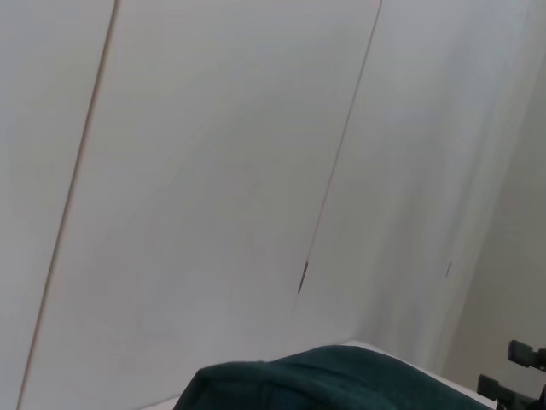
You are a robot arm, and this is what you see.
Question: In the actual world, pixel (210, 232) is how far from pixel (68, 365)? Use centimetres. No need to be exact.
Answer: 17 cm

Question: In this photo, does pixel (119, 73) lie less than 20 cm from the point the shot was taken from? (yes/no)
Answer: no

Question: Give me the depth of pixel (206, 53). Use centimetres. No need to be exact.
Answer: 44 cm

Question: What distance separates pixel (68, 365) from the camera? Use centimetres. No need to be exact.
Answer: 41 cm

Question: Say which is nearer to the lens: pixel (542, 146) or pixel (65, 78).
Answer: pixel (65, 78)

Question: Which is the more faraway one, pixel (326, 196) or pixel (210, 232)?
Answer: pixel (326, 196)

